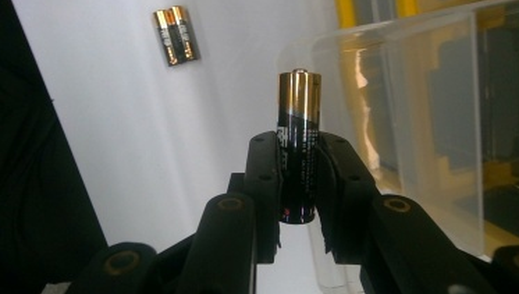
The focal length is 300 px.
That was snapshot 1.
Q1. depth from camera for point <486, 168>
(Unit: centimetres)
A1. 21.5

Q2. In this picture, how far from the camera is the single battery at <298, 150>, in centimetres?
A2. 10.0

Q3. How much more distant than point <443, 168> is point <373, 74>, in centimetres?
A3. 6.0

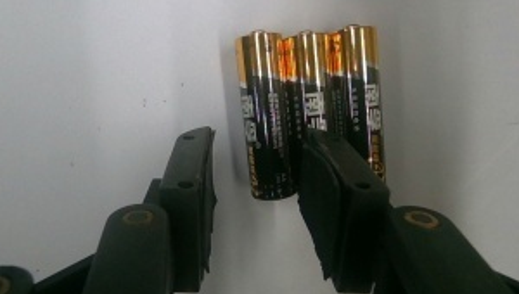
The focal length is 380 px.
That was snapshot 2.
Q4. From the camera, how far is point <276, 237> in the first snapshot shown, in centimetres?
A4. 8.1

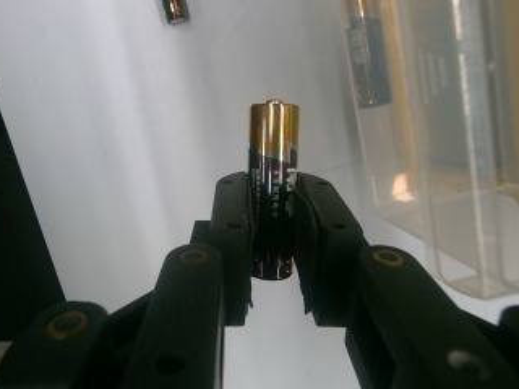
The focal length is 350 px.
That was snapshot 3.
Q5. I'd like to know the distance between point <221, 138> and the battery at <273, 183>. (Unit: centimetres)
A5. 17.6

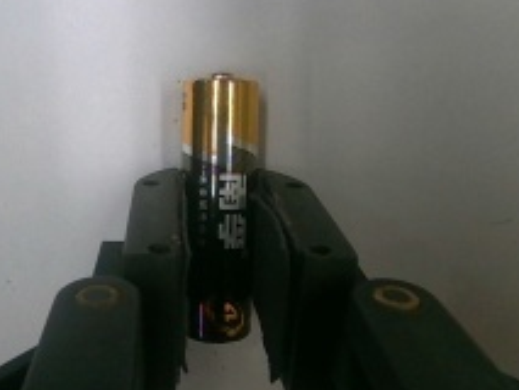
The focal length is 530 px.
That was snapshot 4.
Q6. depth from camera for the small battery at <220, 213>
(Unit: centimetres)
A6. 8.6

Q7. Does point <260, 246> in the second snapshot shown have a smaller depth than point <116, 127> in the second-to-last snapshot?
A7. Yes

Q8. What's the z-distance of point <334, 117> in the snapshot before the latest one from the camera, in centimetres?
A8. 28.1

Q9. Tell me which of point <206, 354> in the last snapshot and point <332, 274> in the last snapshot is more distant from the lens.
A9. point <206, 354> in the last snapshot

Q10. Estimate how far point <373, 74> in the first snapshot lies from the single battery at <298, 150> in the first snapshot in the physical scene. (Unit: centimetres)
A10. 19.8

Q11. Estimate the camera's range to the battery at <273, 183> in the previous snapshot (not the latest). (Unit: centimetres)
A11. 10.1

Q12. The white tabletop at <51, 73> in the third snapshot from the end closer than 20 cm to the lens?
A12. Yes

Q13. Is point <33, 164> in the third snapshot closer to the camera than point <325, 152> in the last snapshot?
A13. No

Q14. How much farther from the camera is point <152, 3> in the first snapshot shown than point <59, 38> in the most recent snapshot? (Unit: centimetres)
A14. 18.4

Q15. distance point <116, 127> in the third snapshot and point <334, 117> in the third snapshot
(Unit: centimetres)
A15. 16.7

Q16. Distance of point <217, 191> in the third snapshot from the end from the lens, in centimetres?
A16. 12.4

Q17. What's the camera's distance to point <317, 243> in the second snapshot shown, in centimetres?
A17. 8.8

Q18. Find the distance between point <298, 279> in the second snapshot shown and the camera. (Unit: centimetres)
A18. 13.2

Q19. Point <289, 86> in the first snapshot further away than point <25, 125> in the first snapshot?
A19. No

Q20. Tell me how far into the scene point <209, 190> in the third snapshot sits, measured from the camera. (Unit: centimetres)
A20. 27.4

